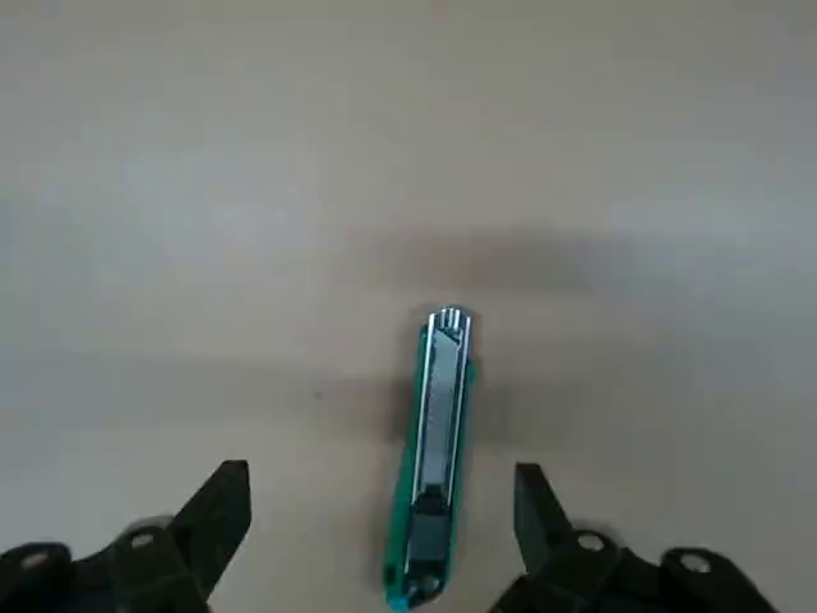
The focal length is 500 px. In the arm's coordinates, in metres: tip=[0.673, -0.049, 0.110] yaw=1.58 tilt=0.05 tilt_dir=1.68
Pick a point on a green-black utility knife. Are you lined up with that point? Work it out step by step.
Green-black utility knife: pixel (427, 497)
Where the gripper would land: (388, 384)
Offset right in the picture ≈ 0.018 m
Offset up in the picture ≈ -0.055 m
Picture right, in the arm's axes = (cos(yaw), sin(yaw)) = (cos(1.58), sin(1.58)) = (-0.009, 1.000)
Picture up, in the arm's axes = (-sin(yaw), cos(yaw)) = (-1.000, -0.009)
Move = offset right × picture right + offset up × picture up = 0.018 × (-0.009, 1.000) + (-0.055) × (-1.000, -0.009) = (0.055, 0.018) m
Goal = tip + move = (0.673, -0.049) + (0.055, 0.018) = (0.728, -0.031) m
Distance to move = √(0.055² + 0.018²) = 0.058 m
Lined up (within 0.02 m)? 0.058 ≥ 0.02, so no
